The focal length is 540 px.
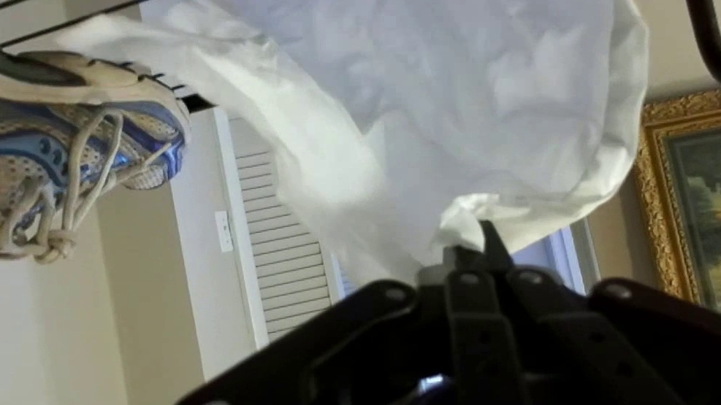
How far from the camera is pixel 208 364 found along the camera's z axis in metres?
1.241

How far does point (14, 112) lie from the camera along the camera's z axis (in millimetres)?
243

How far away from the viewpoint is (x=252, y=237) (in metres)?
1.468

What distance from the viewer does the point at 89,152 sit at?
281 millimetres

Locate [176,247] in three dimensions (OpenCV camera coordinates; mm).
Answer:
(-416, 100, 1230)

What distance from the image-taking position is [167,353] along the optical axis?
1252 mm

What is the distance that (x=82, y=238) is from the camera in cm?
123.4

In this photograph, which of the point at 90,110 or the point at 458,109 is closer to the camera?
the point at 458,109

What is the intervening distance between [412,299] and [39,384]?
1.192m

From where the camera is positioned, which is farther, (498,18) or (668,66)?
(668,66)

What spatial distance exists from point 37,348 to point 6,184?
1016mm

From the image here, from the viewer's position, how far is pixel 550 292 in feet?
0.394

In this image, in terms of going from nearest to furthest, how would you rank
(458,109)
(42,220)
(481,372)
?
(481,372) < (458,109) < (42,220)

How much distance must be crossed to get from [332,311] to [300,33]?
0.299 ft

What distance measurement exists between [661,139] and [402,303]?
1.222 meters

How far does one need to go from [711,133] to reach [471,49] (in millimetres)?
1211

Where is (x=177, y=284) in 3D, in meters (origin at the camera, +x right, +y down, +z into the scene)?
(-0.415, 0.185, 1.237)

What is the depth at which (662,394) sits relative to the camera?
0.262ft

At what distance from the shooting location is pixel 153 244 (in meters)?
1.246

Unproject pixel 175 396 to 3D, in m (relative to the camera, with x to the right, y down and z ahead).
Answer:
(-0.421, 0.444, 1.251)

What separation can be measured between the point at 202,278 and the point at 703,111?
3.873 ft

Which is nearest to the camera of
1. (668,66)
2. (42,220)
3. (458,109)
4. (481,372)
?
(481,372)

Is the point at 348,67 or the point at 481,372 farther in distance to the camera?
the point at 348,67
